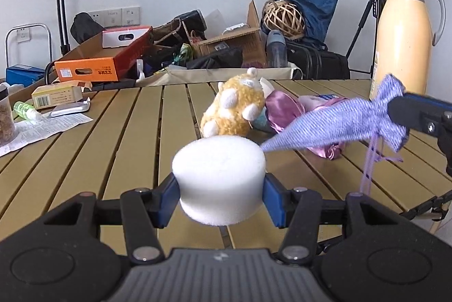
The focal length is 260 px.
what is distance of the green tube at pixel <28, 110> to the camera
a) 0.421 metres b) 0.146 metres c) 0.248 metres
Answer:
a
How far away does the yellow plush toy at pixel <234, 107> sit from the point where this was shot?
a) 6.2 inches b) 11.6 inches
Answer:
b
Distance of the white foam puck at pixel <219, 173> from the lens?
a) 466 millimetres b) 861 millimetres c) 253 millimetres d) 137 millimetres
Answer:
d
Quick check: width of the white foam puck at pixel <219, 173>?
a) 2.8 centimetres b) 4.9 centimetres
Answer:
b
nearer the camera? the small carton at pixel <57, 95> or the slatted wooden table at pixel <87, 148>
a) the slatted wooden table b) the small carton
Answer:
a
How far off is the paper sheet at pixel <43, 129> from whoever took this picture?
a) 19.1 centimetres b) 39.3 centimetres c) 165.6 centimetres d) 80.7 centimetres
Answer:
b
